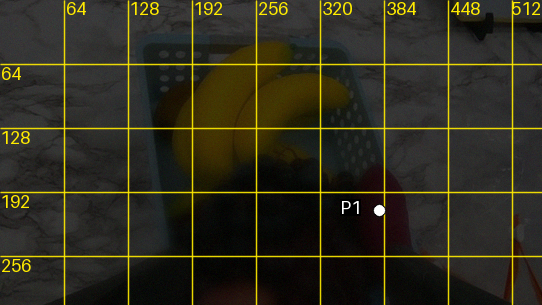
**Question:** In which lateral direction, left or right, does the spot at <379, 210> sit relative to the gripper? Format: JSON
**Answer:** {"value": "right"}

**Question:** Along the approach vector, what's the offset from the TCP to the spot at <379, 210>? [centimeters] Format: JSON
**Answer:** {"value_cm": 11.7}

